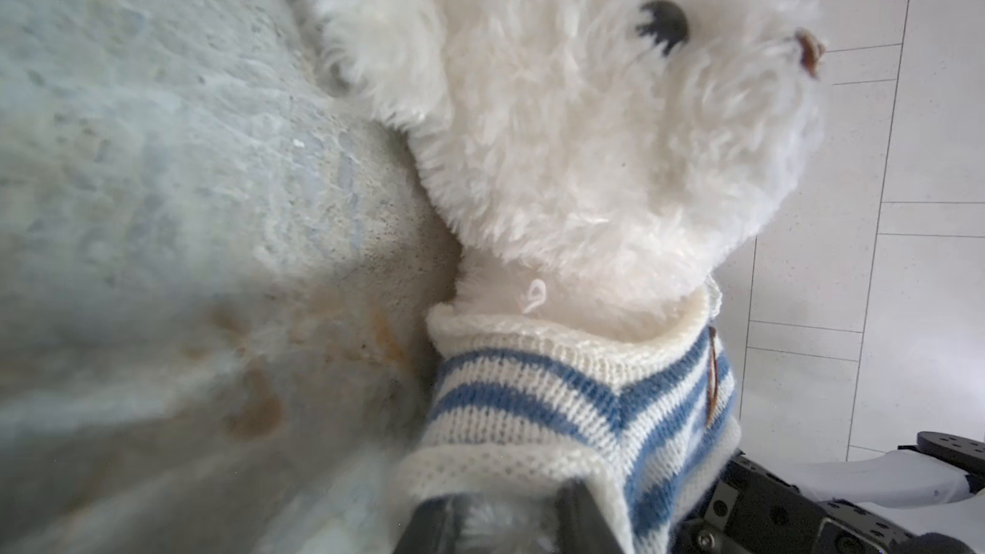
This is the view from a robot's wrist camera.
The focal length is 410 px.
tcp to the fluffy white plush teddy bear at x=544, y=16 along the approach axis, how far 46 millimeters.
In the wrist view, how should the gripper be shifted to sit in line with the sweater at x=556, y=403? Right 12 millimeters / up 22 millimeters.
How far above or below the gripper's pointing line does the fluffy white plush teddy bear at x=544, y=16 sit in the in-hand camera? Up 92 millimeters.
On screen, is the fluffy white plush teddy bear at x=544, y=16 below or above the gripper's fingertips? Above.
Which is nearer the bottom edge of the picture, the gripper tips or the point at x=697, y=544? The point at x=697, y=544.
